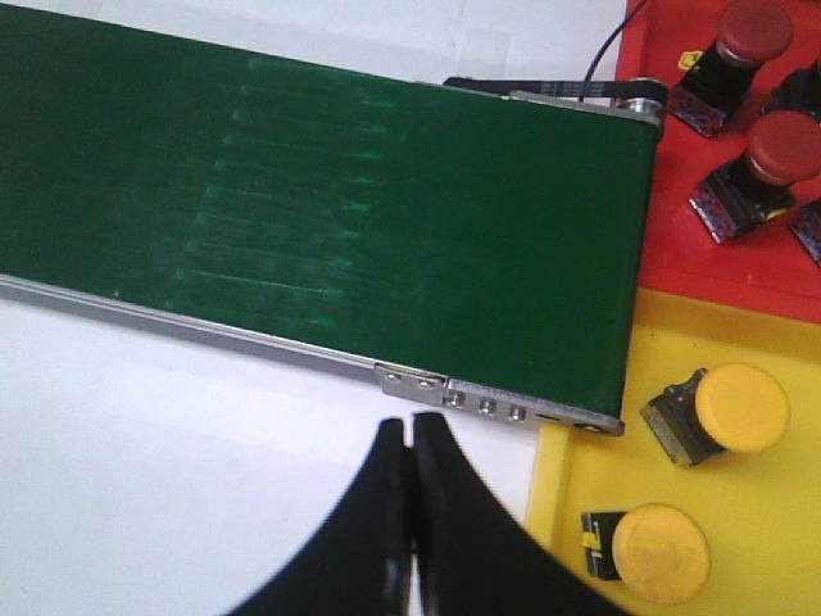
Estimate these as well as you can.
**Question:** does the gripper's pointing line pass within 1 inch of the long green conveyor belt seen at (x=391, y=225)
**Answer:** yes

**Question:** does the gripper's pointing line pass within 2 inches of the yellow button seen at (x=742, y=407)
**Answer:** no

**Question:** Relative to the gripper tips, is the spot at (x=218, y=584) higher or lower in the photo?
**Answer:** lower

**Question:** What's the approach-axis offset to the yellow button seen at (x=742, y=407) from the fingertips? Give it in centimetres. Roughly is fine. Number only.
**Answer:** 14

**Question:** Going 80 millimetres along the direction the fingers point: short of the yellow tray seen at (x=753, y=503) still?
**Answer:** yes

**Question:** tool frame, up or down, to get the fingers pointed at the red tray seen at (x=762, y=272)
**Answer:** down

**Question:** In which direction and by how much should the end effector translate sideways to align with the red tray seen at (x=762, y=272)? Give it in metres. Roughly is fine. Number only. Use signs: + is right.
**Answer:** 0.20

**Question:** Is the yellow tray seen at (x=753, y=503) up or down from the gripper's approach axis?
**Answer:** down

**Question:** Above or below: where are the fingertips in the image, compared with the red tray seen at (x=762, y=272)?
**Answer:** below

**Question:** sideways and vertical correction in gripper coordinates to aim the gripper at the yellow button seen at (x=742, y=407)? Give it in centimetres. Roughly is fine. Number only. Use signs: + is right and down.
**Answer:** [14, 7]

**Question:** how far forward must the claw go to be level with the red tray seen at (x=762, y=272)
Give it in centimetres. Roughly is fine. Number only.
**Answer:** 25

